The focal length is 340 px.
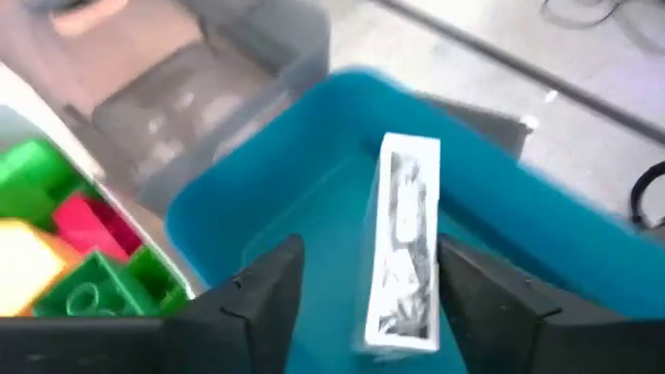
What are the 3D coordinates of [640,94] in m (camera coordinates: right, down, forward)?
(1.158, -0.364, 1.258)

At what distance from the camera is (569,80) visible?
1.324 meters

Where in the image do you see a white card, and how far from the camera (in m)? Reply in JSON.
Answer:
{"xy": [402, 244], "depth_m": 0.096}

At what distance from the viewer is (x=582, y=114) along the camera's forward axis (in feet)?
4.056

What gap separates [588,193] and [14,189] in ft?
4.408

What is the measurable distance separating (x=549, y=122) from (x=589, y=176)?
0.248 m

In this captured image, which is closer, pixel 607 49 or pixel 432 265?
pixel 432 265

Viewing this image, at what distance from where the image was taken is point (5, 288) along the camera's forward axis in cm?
13.5

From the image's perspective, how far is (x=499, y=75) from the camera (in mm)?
1378

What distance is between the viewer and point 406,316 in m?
0.088

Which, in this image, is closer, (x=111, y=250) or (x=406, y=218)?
(x=406, y=218)

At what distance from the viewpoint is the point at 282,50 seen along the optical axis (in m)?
0.249

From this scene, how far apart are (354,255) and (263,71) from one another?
0.571ft

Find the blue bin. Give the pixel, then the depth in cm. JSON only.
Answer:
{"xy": [520, 250], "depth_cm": 16.7}

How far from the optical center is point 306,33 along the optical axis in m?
0.193

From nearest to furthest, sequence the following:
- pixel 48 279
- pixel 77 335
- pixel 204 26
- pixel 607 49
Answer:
pixel 77 335 → pixel 48 279 → pixel 204 26 → pixel 607 49

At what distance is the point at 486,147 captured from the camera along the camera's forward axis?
0.468 feet

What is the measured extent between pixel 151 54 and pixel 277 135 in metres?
0.205

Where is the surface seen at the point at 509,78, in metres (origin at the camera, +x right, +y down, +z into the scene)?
(0.718, -0.458, 1.366)
